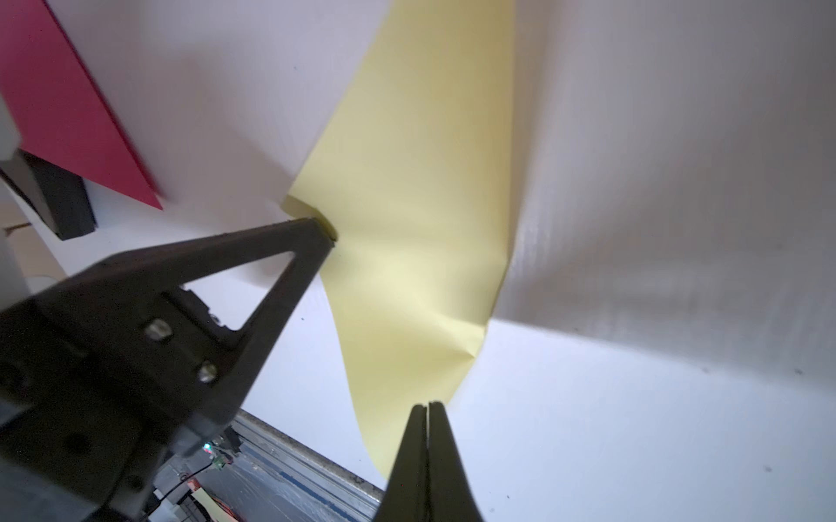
what is distance of the yellow paper at pixel column 405, row 176 to the camera
Reply in plain English.

About 0.100 m from the camera.

State the lateral offset of the yellow paper at pixel column 405, row 176 with respect to the gripper tips. Reply in plain English.

Should be 0.007 m to the left.

Please report the up or down distance, in the wrist camera image, between the gripper's pointing line and the yellow paper at pixel column 405, row 176. Reply in plain English.

Go 0.066 m up.

